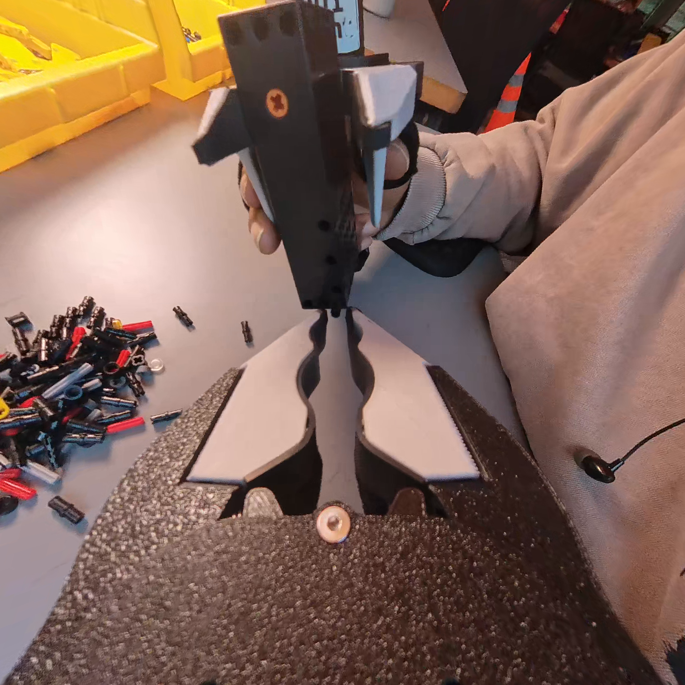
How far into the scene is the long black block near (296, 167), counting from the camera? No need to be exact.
approximately 4 inches
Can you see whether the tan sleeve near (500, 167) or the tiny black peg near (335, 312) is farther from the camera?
the tan sleeve
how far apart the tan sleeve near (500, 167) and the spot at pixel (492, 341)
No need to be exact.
approximately 7 inches
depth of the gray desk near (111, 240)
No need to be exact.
approximately 9 inches
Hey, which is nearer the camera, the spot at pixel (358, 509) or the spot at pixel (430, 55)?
the spot at pixel (358, 509)
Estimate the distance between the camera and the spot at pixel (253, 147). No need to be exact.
approximately 4 inches
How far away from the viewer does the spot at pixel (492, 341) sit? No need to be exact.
approximately 11 inches
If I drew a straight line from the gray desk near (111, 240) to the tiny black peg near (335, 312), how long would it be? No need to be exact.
approximately 8 inches
